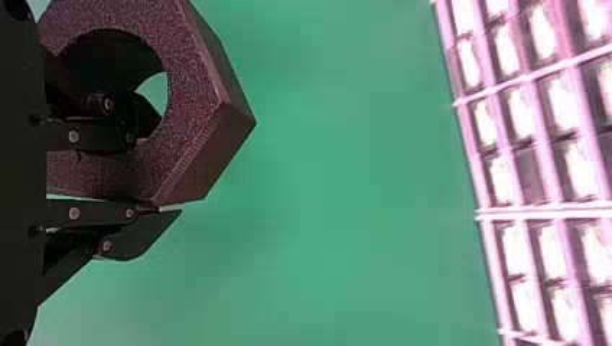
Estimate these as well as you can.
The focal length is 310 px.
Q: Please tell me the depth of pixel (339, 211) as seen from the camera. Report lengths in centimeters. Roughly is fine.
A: 31 centimeters
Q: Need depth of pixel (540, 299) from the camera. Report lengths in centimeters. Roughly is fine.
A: 38 centimeters
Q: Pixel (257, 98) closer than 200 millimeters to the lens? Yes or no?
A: no
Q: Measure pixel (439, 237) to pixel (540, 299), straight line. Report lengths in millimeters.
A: 146 millimeters
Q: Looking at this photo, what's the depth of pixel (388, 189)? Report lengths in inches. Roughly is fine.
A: 14 inches
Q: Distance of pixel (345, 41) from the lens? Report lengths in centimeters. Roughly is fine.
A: 35 centimeters
